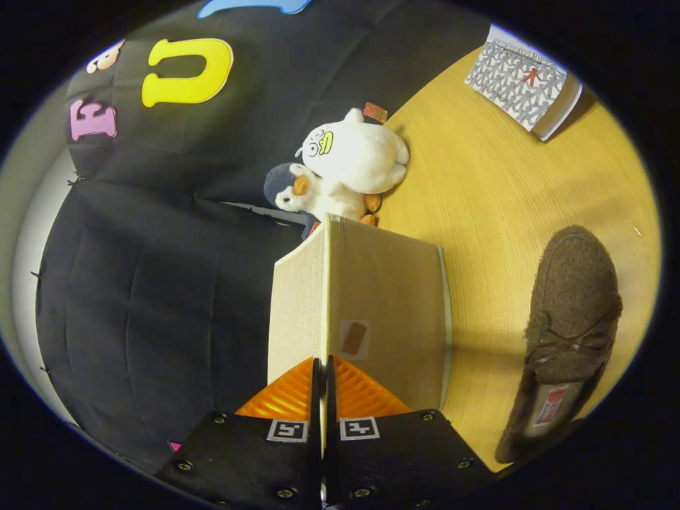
How far away does the box lid at x=388, y=298 sit from the point where this was shot? Use a full sentence.

Relative to the camera, the box lid at x=388, y=298 sits at a depth of 21.7 cm.

Has pixel x=228, y=326 got more than 40 cm of space between it and the camera? Write 1 for yes and 0 for no.

1

How far are the desk at x=486, y=191 and the box lid at x=388, y=298 from each other? Use a full sentence.

A string stretched from the desk at x=486, y=191 to the box lid at x=388, y=298 would measure 20.9 cm.

Pixel x=508, y=212 nearer to the lens than pixel x=269, y=409? Write 1 for yes and 0 for no.

0

Please tell me the depth of the desk at x=486, y=191 as seen from the camera. Use a full sentence.

The distance between the lens and the desk at x=486, y=191 is 25.2 cm.

Say the depth of pixel x=434, y=399. Use a full sentence.

From where the picture was taken, pixel x=434, y=399 is about 21.6 cm away.

From the camera, how far is pixel x=387, y=122? Tell me briefly.

Pixel x=387, y=122 lies at roughly 48.2 cm from the camera.

Estimate the distance from the camera to pixel x=443, y=274. Use a full sentence.

From the viewpoint of this photo, pixel x=443, y=274 is 29.3 cm away.

